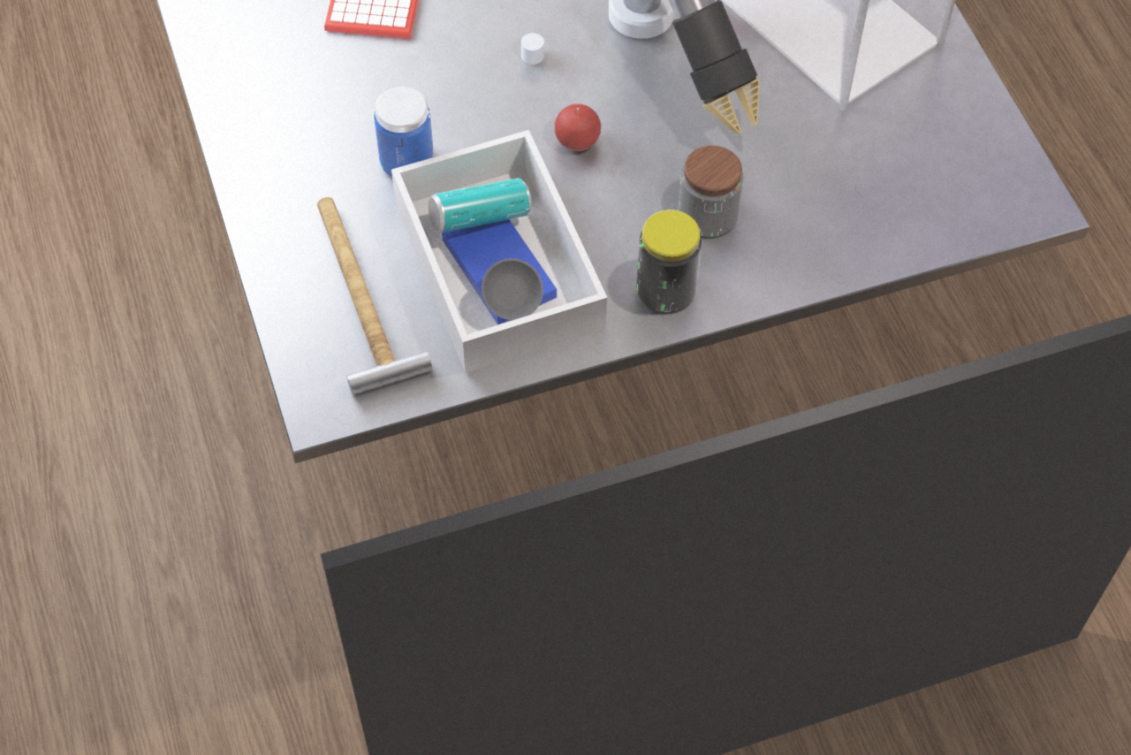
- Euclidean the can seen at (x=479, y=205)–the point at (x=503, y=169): 0.4 feet
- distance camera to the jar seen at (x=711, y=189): 8.2 feet
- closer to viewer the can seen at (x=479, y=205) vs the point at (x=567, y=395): the can seen at (x=479, y=205)
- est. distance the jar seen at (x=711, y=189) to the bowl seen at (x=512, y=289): 1.0 feet
